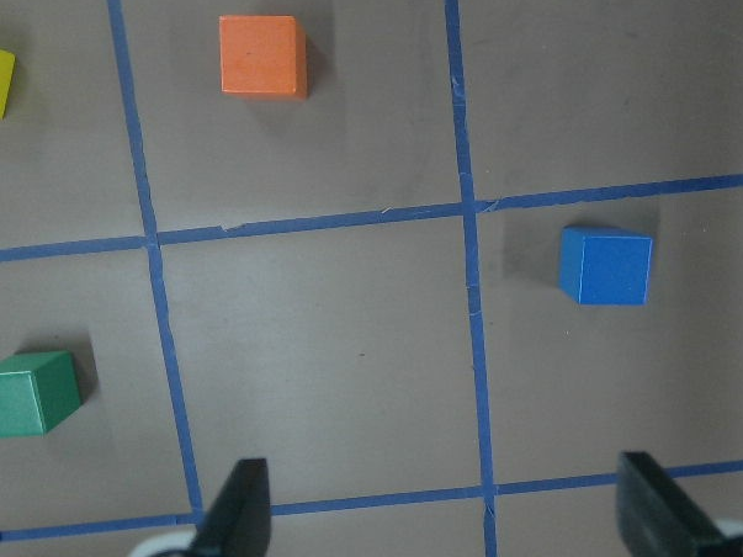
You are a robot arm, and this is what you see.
Operator: Checking alignment with the green block at pixel (40, 393): does the arm go left or right?
Robot: left
Operator: I want to touch the blue block at pixel (606, 261). How should I move, in my own frame? [millimeters] No need to be exact.
Robot: right: 133 mm, up: 31 mm and forward: 242 mm
Operator: how much sideways and how much vertical for the gripper to target the yellow block at pixel (6, 58)
[millimeters] No need to be exact.
Robot: left: 291 mm and up: 174 mm
